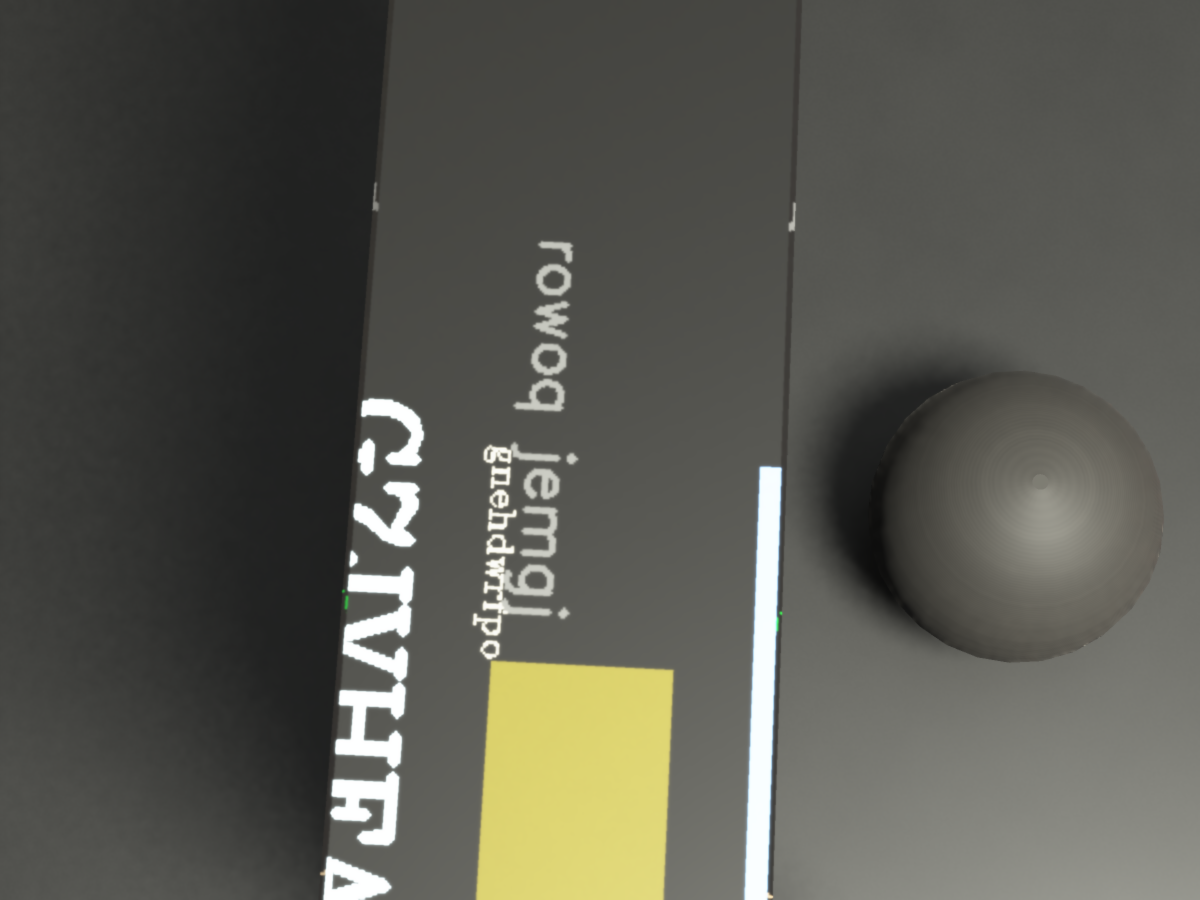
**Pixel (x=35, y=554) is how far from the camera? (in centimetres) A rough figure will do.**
About 59cm from the camera.

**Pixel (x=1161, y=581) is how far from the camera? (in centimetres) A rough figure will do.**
About 59cm from the camera.

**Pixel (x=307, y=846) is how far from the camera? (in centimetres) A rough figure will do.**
About 57cm from the camera.

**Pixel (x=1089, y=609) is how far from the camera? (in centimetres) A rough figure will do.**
About 53cm from the camera.

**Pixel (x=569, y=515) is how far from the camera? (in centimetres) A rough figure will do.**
About 30cm from the camera.

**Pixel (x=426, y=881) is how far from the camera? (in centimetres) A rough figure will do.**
About 29cm from the camera.

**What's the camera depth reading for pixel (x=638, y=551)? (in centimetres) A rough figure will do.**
It's 30cm away.

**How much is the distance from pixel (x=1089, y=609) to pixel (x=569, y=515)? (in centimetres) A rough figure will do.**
Roughly 26cm in a straight line.

